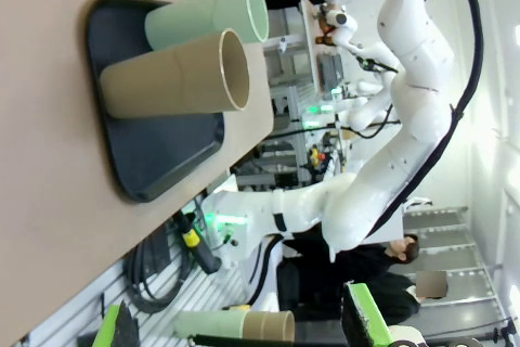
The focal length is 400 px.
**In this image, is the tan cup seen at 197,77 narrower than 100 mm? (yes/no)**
yes

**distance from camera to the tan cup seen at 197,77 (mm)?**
375

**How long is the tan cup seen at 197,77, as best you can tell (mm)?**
165

